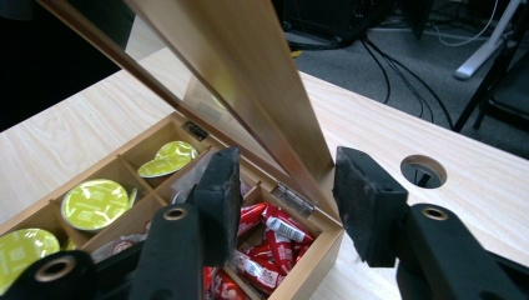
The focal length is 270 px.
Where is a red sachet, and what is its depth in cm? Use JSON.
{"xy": [280, 221], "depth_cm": 22.1}
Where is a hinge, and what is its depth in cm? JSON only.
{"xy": [296, 203], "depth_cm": 22.4}
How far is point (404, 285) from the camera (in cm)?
6.4
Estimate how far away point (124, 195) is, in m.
0.269
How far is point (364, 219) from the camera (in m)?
0.073
